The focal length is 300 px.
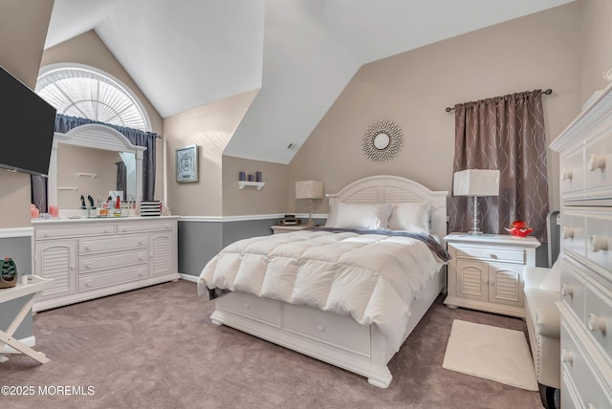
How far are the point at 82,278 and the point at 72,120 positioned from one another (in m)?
1.81

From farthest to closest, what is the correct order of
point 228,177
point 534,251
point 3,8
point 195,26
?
point 228,177 → point 195,26 → point 534,251 → point 3,8

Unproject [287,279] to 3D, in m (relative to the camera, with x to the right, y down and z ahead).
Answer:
(-0.13, 0.51, 2.05)

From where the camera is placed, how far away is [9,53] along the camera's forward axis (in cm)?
200

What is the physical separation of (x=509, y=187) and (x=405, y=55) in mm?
2019

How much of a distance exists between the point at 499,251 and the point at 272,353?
7.30 ft

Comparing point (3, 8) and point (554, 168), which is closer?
point (3, 8)

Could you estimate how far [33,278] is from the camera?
207 cm

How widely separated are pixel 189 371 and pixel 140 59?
150 inches

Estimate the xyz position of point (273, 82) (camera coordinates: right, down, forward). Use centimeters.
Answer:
(-39, -144, 354)

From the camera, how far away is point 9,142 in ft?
6.24

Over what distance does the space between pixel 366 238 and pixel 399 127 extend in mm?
1817

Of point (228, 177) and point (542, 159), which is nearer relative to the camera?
point (542, 159)

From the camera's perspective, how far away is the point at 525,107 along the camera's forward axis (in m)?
3.02

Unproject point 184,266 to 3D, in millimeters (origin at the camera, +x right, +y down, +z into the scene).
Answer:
(-1716, 868, 4230)

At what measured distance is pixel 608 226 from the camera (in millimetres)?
808

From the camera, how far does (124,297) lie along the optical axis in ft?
11.0

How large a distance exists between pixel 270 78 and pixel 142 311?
2817 millimetres

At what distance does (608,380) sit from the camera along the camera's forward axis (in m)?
0.76

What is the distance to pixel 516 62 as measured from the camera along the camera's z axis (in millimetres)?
3135

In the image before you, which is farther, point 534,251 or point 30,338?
point 534,251

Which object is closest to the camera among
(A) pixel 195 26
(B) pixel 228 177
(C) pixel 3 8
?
(C) pixel 3 8

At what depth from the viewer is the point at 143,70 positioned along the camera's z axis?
3984 mm
